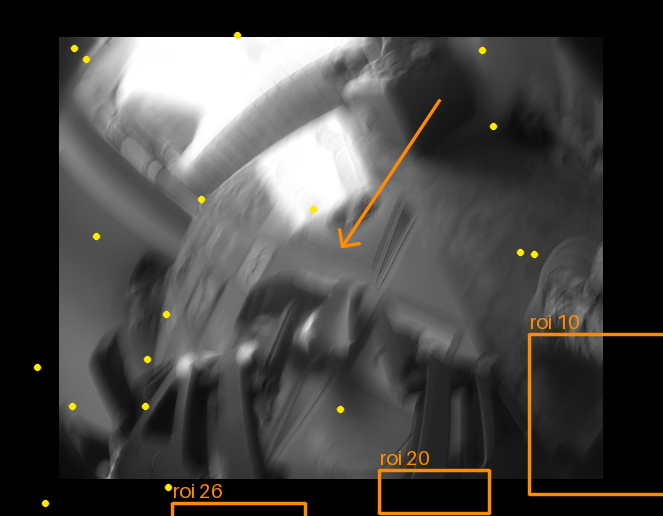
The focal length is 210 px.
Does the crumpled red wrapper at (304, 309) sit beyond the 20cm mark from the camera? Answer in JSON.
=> {"answer": false}
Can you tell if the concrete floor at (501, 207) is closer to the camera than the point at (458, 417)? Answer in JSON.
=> {"answer": false}
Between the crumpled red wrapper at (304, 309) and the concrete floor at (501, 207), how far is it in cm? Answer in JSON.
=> {"answer_cm": 76.4}
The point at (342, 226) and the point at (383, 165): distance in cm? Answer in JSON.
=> {"answer_cm": 90.8}
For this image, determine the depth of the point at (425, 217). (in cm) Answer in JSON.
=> {"answer_cm": 71.4}
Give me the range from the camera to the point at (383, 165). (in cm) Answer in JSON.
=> {"answer_cm": 96.7}
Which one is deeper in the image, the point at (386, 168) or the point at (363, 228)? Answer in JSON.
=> {"answer": "point at (386, 168)"}
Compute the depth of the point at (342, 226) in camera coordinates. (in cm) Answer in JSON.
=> {"answer_cm": 21.3}
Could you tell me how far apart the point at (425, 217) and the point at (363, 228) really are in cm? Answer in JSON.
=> {"answer_cm": 61.1}
